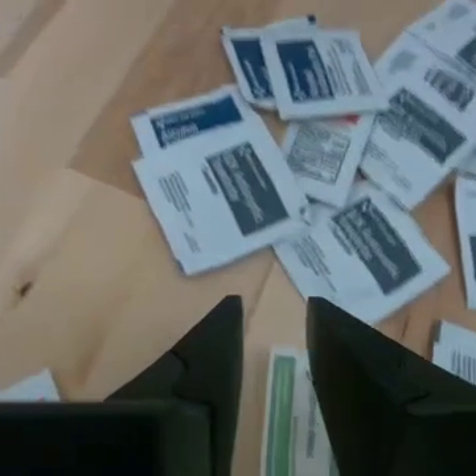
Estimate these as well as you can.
<question>how to center the jaws on the green-striped strip at pixel (279, 450)? left or right, up or down, how much
Reply in plain English.</question>
<answer>The horizontal and vertical correction to target the green-striped strip at pixel (279, 450) is 0.004 metres to the right and 0.058 metres down.</answer>
<question>How far must I push the gripper forward so the fingertips line up with the green-striped strip at pixel (279, 450)? Reply in plain English.</question>
<answer>The approach depth from the fingertips to the green-striped strip at pixel (279, 450) is about 0.011 metres.</answer>
